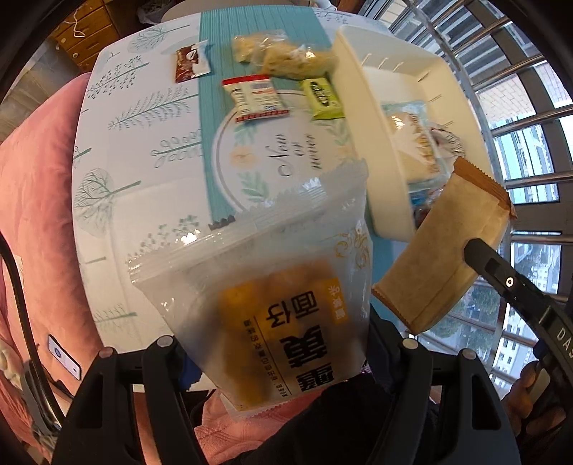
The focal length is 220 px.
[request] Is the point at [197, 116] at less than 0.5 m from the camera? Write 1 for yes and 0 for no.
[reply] 1
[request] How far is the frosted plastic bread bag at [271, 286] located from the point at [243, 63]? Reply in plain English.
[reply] approx 0.341 m
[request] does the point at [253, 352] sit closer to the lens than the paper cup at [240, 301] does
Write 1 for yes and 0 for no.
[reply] There isn't a paper cup in this view.
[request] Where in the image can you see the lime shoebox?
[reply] This image doesn't seem to have a lime shoebox in it.
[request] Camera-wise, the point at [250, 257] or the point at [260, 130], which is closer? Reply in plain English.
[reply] Should be the point at [250, 257].
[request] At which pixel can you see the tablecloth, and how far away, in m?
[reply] [144, 171], 0.232 m
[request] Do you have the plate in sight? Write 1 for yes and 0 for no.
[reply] 0
